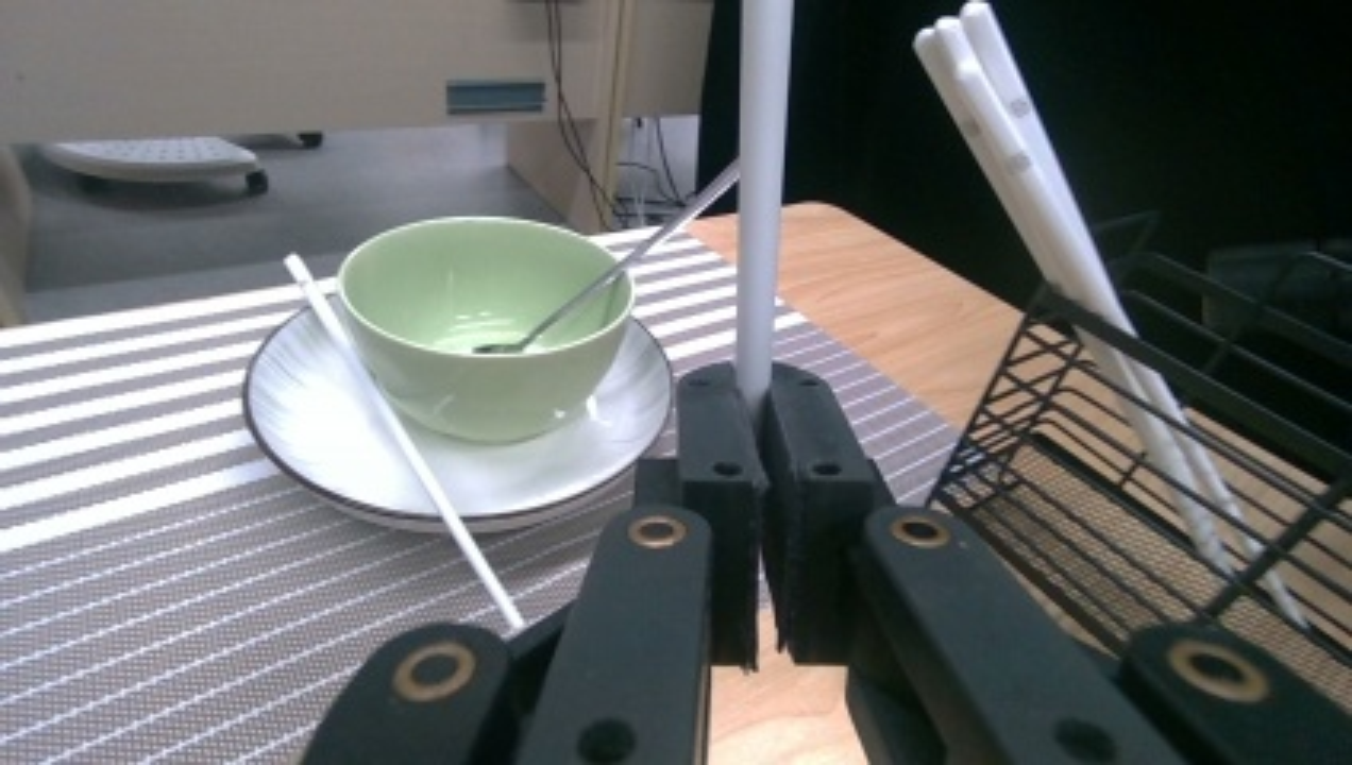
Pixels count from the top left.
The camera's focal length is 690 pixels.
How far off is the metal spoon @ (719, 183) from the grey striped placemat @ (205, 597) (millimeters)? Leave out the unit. 255
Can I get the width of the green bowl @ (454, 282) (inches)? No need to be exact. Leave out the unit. 4
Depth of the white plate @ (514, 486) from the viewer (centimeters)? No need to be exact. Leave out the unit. 29
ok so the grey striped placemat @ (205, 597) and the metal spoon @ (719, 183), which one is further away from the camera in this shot metal spoon
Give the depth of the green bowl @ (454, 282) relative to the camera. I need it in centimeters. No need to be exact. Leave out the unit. 33
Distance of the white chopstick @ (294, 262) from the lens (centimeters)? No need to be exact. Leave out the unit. 34
